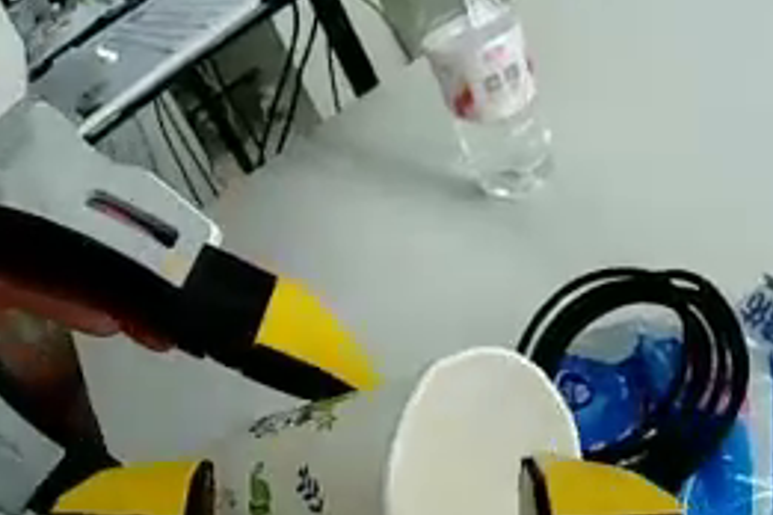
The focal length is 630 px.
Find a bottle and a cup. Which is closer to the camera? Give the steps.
Bottle: at (469, 25), depth: about 33.7 cm
Cup: at (368, 498), depth: about 9.9 cm
Depths: 9.9 < 33.7
Closer to the camera: cup
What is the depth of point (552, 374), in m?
0.252
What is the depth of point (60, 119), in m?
0.159
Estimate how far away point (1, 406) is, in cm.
11.6
